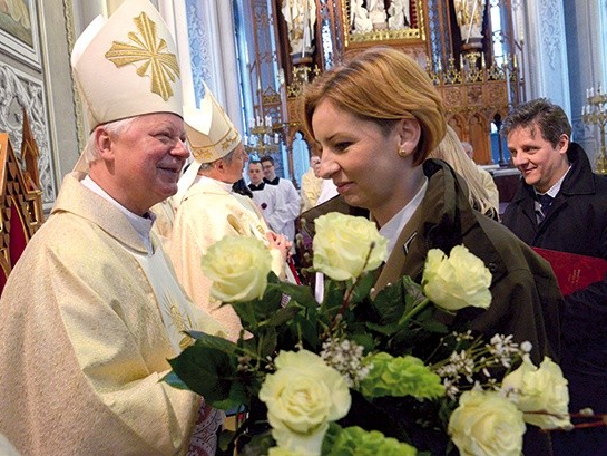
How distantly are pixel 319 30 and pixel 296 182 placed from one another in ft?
9.29

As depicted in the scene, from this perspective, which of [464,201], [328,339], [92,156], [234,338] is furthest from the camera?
[234,338]

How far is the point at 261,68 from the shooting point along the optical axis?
14607 mm

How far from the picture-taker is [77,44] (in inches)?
94.4

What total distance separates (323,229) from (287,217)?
8.12 m

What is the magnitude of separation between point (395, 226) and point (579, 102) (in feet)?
48.4

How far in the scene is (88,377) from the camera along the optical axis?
5.74 feet

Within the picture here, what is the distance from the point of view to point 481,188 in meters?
2.93

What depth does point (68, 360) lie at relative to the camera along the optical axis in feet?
5.80

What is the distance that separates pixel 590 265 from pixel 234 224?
215 cm

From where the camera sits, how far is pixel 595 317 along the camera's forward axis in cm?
261

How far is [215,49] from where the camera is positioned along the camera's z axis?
1303 cm

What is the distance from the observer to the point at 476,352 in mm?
1244

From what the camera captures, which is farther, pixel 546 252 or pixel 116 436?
pixel 546 252

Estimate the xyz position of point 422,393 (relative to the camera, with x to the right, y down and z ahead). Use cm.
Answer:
(15, 21, 99)

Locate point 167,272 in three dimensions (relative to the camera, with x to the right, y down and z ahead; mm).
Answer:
(-408, 134, 2310)

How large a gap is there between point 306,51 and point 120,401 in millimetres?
12978

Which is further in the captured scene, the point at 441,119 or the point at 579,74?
the point at 579,74

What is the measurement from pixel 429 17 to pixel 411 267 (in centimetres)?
1331

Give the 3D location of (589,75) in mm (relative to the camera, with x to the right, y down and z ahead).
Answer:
(5513, -2939, 14953)

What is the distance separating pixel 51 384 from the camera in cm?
179

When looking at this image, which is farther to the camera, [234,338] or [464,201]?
[234,338]

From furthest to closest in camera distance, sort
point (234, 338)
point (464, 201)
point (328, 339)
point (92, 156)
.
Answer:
point (234, 338), point (92, 156), point (464, 201), point (328, 339)
